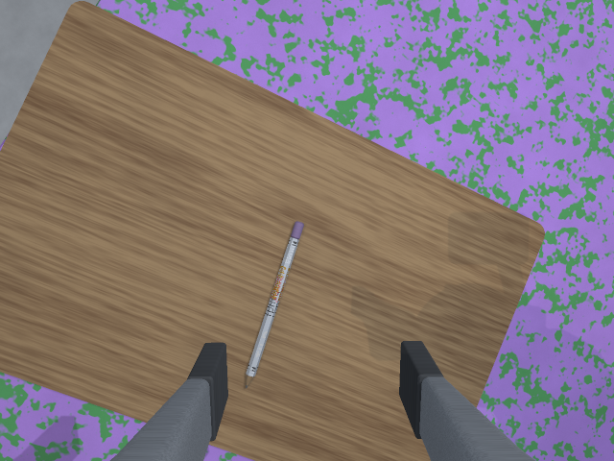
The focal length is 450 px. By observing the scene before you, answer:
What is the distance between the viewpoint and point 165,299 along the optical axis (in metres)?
0.33

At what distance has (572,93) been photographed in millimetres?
388

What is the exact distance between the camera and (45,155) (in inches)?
12.48

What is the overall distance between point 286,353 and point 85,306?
0.15 m

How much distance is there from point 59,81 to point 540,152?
0.38 meters

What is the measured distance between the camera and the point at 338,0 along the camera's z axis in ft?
1.16

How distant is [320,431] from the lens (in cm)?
35.2

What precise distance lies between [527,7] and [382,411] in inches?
14.01

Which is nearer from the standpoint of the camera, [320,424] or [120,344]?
[120,344]

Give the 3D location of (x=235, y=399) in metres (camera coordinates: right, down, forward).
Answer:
(-0.054, 0.127, 0.341)

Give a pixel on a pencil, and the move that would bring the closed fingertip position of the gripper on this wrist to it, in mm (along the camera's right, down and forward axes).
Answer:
(273, 302), offset (-27, 8, 190)

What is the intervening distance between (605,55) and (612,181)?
4.35 inches

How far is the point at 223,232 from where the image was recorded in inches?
13.30

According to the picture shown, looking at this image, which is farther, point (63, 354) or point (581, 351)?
point (581, 351)

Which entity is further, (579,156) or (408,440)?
(579,156)

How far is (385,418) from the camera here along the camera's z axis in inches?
14.20

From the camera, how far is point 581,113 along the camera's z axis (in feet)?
1.28

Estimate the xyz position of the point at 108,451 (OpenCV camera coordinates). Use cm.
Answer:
(-14.4, 16.1, 32.9)
